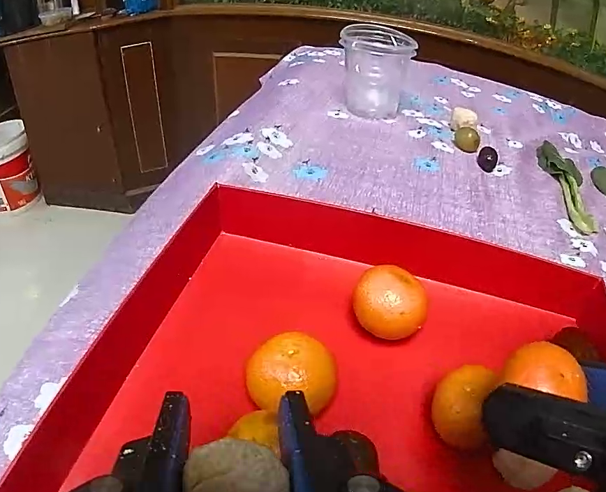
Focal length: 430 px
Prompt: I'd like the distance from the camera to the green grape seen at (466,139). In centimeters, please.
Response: approximately 37.6cm

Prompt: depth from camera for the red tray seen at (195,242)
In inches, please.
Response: approximately 8.7in

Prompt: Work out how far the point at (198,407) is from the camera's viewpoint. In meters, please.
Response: approximately 0.164m

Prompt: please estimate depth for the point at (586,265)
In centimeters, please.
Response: approximately 26.3cm

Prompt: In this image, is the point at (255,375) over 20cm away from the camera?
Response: no

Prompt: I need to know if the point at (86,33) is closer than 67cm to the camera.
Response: no

